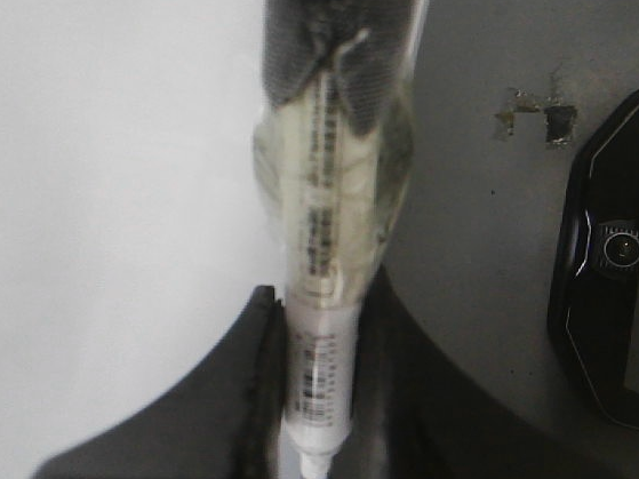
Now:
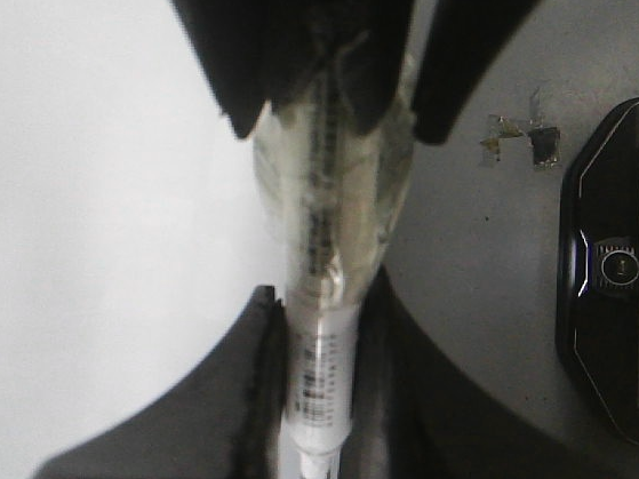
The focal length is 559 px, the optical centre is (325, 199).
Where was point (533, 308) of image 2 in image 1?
[529, 284]
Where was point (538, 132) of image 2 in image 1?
[555, 109]
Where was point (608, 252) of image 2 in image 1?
[612, 233]
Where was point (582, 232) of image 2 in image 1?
[587, 213]
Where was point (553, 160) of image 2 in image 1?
[567, 139]
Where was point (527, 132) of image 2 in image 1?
[544, 108]
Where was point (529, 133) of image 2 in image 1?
[546, 109]
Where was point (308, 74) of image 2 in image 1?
moved
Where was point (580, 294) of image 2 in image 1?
[577, 273]
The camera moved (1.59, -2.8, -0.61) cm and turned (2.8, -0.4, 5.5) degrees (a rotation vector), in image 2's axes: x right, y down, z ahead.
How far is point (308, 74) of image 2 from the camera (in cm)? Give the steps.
In image 1: it moved, so can't triangulate
Estimated depth ≈ 7.8 cm
